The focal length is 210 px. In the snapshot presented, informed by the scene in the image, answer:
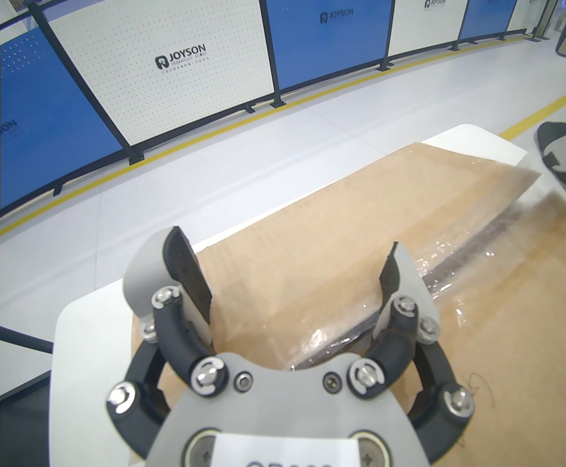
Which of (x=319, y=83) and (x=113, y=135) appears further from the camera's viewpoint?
(x=319, y=83)

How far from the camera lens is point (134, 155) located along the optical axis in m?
1.848

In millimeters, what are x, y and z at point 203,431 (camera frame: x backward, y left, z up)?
(-48, 21, -48)

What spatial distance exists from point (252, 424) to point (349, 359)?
30 millimetres

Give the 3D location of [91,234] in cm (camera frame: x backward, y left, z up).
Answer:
(-138.0, 135.3, -0.8)

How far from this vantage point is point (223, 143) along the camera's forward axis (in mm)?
1845

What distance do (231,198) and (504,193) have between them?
1.394 metres

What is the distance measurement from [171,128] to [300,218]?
2.207m

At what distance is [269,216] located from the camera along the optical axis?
18.5 cm

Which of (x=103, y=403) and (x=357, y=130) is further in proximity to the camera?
(x=357, y=130)

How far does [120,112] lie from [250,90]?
111.6cm

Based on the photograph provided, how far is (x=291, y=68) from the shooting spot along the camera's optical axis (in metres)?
2.017

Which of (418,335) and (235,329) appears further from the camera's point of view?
(235,329)

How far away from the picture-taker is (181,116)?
1.829 m

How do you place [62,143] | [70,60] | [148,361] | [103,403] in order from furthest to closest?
1. [62,143]
2. [70,60]
3. [103,403]
4. [148,361]

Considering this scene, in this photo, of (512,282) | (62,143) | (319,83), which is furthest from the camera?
(319,83)

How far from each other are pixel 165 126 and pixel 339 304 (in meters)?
2.271

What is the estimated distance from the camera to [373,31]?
6.875 ft

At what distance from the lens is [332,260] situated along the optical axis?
14.0 centimetres

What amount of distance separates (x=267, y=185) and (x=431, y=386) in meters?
1.448

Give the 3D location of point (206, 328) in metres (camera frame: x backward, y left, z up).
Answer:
(-0.089, 0.035, -0.040)

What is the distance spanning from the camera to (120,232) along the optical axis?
4.453ft

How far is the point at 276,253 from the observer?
155mm
